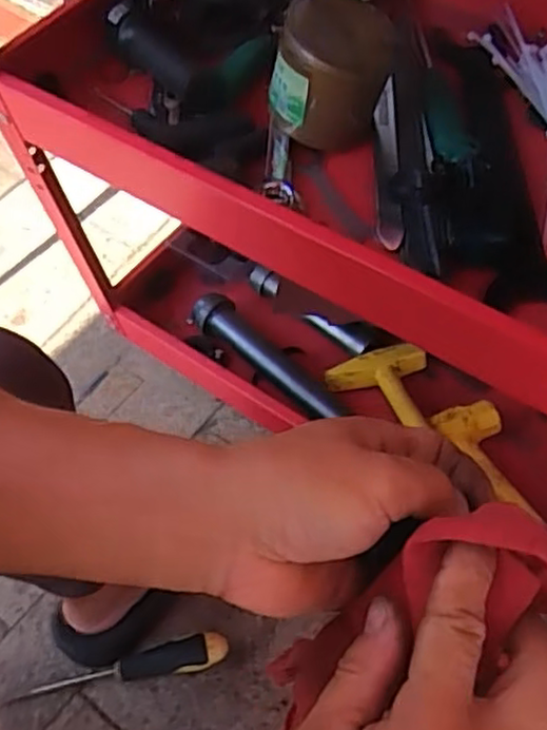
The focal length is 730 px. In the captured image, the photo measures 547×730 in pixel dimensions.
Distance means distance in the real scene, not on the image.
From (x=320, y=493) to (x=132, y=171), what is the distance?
1.174 ft

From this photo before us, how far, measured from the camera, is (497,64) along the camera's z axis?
61.0 centimetres

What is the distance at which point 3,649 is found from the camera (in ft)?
2.444

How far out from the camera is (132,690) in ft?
2.344

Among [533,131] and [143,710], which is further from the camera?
[143,710]

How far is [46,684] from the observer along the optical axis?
72.3cm

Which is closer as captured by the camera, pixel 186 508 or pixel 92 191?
pixel 186 508

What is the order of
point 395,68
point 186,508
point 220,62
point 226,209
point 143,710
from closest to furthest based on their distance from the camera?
point 186,508
point 226,209
point 395,68
point 220,62
point 143,710

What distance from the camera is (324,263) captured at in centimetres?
47.2

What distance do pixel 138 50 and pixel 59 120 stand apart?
0.111 metres

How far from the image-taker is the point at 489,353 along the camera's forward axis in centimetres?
43.0

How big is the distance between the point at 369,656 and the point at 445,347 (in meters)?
0.242

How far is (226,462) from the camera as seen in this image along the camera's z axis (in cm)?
27.3

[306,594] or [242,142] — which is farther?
[242,142]

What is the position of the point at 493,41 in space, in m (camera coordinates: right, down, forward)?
(0.189, -0.275, 0.619)

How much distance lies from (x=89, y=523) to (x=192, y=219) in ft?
1.021

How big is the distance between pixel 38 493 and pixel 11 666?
55.8 cm

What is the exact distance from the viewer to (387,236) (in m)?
0.519

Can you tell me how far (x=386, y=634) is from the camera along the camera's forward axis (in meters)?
0.255

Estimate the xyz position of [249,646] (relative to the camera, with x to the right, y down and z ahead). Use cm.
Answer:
(-2.4, 28.5, 73.2)

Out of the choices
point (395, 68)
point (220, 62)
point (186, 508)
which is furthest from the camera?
point (220, 62)

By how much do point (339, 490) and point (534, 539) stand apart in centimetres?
6.9

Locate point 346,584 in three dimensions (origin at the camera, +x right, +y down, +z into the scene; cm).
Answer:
(3.0, 9.1, 29.7)
